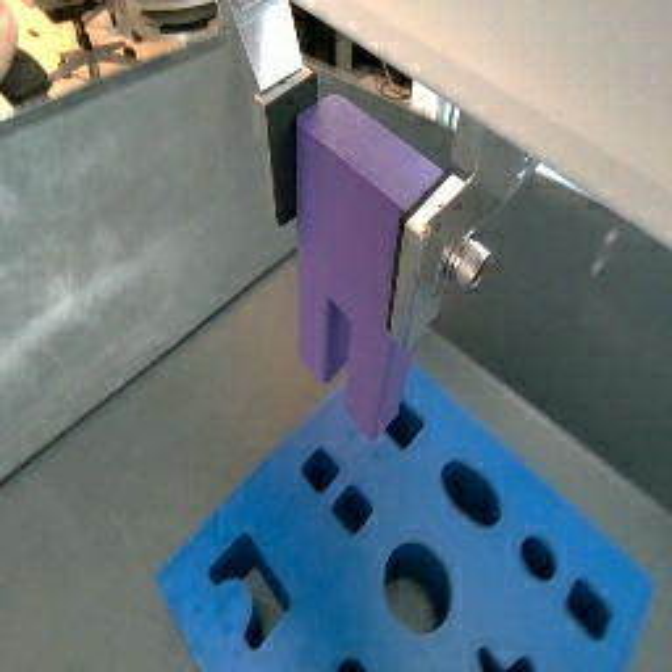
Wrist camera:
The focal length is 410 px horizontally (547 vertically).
### Along the viewing direction, how far away is the spot at (363, 555) (centimetres)? Just the number.
27

### Along the viewing direction, how far away is the spot at (53, 129) (centimetres)? Just the number.
40

### Along the viewing direction, how far away is the spot at (263, 536) (centimetres)? Just the number.
28

